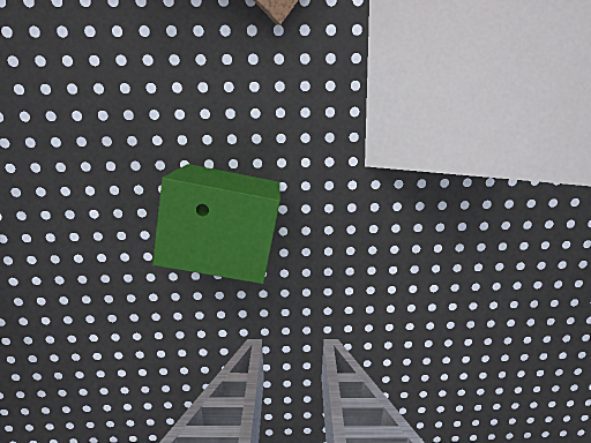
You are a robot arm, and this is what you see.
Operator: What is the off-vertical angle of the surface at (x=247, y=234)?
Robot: 90°
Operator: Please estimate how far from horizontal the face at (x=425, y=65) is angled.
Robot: 46°
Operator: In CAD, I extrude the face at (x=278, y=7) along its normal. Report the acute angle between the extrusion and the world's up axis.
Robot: 22°
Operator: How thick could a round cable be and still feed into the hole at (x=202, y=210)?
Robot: 0.7 cm
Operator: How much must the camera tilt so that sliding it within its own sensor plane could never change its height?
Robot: 16°
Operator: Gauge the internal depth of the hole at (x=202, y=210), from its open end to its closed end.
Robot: 0.9 cm
